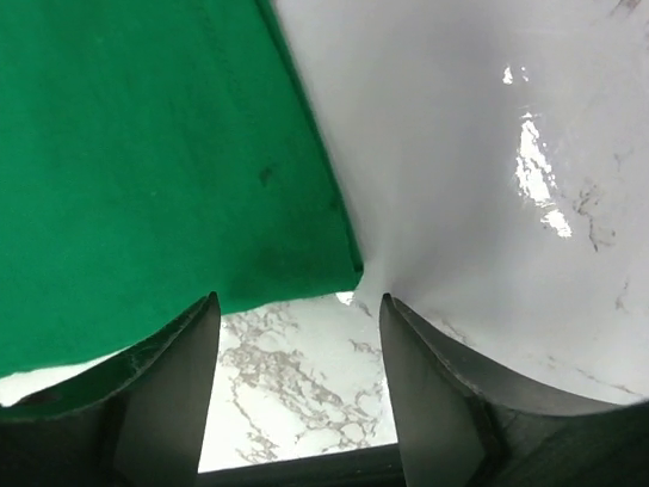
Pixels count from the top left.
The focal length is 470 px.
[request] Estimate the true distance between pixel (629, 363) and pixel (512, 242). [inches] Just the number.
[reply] 2.1
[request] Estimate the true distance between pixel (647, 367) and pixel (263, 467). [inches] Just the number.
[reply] 5.9
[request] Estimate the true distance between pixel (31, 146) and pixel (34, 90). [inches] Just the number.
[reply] 0.8
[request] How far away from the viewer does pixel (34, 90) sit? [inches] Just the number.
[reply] 5.6
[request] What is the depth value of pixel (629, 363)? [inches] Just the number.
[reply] 5.7
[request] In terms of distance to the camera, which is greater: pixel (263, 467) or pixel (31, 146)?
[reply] pixel (263, 467)
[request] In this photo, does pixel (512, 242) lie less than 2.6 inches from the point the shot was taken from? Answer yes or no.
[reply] no
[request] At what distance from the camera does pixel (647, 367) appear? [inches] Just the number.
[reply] 5.6
